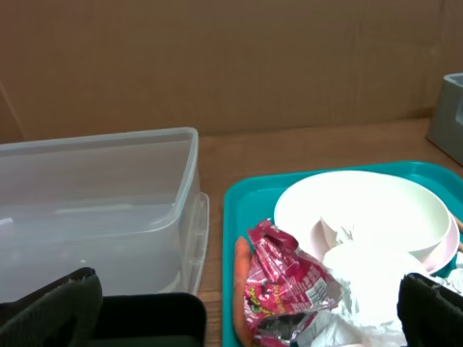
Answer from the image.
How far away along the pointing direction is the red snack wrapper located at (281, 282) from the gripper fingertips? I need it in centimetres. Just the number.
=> 12.7
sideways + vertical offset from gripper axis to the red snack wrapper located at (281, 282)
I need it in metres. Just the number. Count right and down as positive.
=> (0.026, 0.127)
